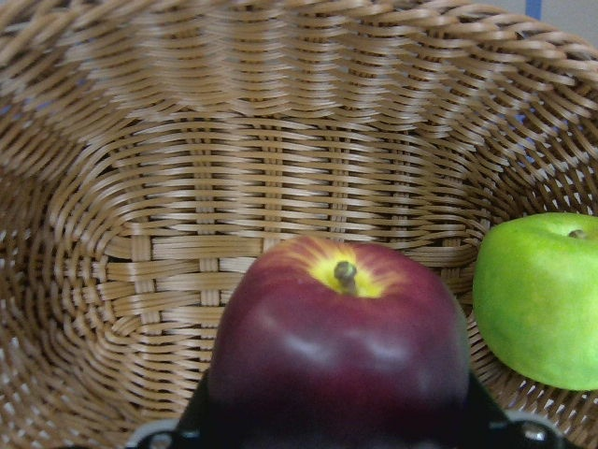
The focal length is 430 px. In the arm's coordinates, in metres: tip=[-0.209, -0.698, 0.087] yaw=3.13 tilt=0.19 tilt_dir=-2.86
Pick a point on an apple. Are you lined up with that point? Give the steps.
Apple: pixel (536, 266)
Spot straight below the gripper: (332, 381)
Error right in the picture: about 0.090 m
Error up in the picture: about 0.037 m
Picture right, in the arm's axes = (cos(yaw), sin(yaw)) = (cos(3.13), sin(3.13)) = (-1.000, 0.012)
Picture up, in the arm's axes = (-sin(yaw), cos(yaw)) = (-0.012, -1.000)
Move = error right * picture right + error up * picture up = 0.090 * (-1.000, 0.012) + 0.037 * (-0.012, -1.000) = (-0.090, -0.036) m
Target = tip + move = (-0.209, -0.698) + (-0.090, -0.036) = (-0.299, -0.734) m
Length of the move = sqrt((-0.090)^2 + (-0.036)^2) = 0.097 m
Lined up (within 0.02 m)? 0.097 >= 0.02, so no
